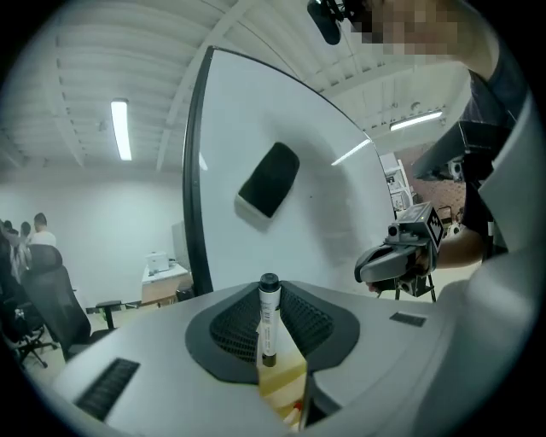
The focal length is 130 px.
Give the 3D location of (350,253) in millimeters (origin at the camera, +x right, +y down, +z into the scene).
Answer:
(208, 98, 298)

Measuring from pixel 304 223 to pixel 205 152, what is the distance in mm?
195

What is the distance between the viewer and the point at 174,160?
224.6cm

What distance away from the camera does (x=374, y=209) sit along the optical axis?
1.525 feet

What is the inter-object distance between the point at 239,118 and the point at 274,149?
3.91 inches

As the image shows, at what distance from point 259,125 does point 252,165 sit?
0.315ft

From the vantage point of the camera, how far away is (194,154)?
145 millimetres

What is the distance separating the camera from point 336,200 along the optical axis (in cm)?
29.8

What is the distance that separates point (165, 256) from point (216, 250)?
2169mm

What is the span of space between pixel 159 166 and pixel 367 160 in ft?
11.481

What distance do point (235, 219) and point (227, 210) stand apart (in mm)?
16

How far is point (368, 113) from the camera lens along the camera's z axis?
169.6cm

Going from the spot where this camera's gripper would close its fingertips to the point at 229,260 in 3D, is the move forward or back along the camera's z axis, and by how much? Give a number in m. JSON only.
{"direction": "forward", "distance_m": 0.041}

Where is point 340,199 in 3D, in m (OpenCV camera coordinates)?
(0.183, -0.045, 0.310)

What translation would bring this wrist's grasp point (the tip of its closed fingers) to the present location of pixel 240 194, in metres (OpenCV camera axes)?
(-0.043, -0.079, 0.034)

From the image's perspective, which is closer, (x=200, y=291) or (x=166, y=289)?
(x=200, y=291)

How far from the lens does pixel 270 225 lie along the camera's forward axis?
0.189 m

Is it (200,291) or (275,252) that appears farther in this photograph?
(275,252)

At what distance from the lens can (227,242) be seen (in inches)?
6.03

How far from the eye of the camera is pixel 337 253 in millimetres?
266

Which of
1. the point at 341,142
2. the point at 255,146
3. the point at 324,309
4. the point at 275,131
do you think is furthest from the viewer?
the point at 341,142

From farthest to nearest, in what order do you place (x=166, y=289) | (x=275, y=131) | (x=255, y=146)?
(x=166, y=289) → (x=275, y=131) → (x=255, y=146)

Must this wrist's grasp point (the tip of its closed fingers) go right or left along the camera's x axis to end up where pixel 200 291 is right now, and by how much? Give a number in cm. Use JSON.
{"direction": "left", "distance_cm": 9.0}

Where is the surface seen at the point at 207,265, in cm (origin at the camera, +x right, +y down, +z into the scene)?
(-7.3, 5.8, 13.5)

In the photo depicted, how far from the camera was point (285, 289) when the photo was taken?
92 millimetres

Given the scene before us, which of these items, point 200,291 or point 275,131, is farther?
point 275,131

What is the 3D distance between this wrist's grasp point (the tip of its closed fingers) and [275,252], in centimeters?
7.6
